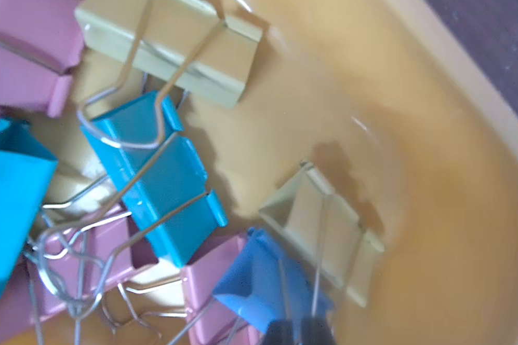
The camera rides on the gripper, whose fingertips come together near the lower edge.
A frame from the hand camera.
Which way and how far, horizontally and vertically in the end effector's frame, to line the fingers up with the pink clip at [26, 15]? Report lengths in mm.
78 millimeters left, then 73 millimeters up
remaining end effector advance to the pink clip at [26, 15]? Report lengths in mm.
Approx. 48 millimeters
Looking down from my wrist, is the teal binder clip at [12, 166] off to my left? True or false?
True
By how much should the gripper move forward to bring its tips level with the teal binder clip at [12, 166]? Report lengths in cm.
Approx. 3.1 centimeters
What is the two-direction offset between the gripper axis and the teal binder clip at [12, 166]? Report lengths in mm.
84 millimeters left, then 33 millimeters up
